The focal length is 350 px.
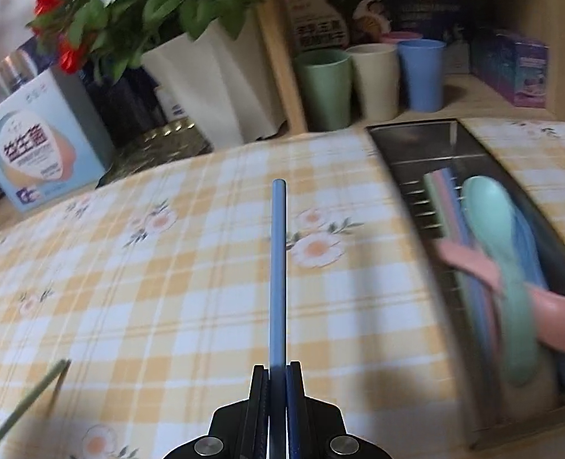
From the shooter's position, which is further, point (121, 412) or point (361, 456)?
point (121, 412)

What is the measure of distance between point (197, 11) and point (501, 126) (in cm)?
36.2

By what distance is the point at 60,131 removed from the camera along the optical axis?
1.699ft

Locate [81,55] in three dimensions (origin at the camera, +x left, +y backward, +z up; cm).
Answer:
(24.2, -35.2, 22.9)

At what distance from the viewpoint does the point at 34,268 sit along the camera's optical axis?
1.186 feet

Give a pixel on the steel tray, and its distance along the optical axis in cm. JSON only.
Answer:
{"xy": [402, 165], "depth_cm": 32.9}

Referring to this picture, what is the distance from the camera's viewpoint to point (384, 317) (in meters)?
0.203

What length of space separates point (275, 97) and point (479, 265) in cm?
37.1

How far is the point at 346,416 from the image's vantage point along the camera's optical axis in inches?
6.33

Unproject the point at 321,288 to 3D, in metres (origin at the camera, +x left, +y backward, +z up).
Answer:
(-0.026, -0.233, -0.039)

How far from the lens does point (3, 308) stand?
0.320m

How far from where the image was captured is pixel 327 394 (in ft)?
0.570

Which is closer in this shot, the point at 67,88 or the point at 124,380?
the point at 124,380

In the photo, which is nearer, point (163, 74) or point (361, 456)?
point (361, 456)

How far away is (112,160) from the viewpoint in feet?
1.978

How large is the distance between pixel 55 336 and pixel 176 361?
0.142m

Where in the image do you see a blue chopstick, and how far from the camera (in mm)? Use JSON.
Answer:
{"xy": [279, 268], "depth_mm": 149}

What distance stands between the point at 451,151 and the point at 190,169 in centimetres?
30.0

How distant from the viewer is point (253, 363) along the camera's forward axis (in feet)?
0.653
